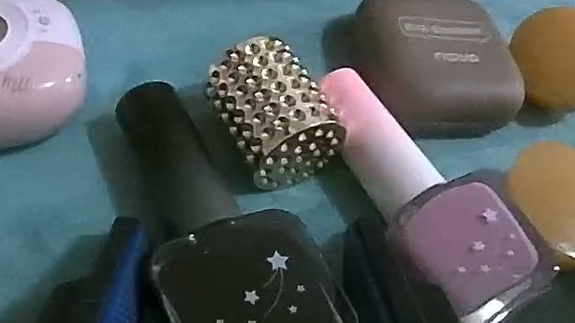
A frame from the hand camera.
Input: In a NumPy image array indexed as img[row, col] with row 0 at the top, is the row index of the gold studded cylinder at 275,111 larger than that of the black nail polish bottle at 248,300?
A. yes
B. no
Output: B
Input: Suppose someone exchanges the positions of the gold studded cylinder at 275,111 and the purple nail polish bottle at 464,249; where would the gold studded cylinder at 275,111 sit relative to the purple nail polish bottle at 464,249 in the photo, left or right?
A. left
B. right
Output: B
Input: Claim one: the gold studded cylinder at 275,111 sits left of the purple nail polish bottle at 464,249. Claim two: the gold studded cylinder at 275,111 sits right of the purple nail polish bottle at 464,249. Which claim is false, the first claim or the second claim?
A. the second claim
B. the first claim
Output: A
